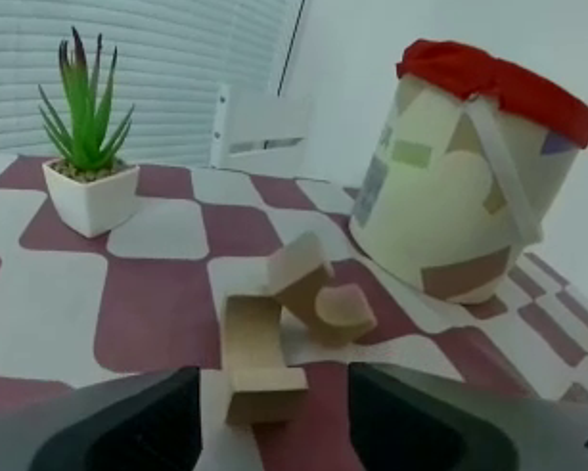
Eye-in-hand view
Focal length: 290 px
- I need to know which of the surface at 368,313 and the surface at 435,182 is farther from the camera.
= surface at 435,182
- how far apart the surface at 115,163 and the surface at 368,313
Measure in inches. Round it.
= 8
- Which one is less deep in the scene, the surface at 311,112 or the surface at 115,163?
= surface at 115,163
